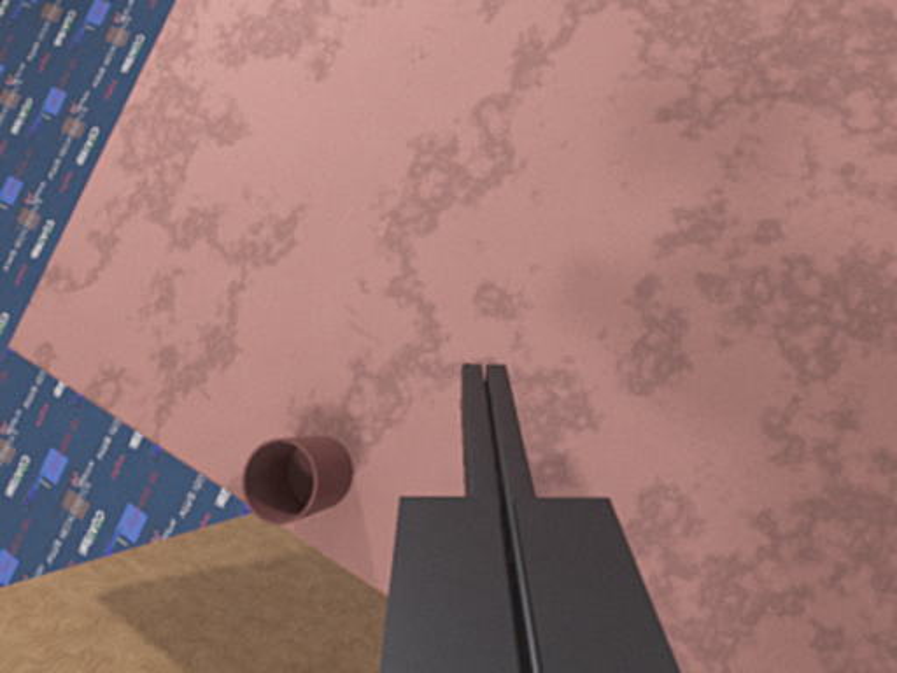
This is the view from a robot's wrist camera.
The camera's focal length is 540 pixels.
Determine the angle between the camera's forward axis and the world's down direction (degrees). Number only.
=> 17
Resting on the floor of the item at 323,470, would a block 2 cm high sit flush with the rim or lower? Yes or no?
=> yes
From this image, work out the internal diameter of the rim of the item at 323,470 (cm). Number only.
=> 4
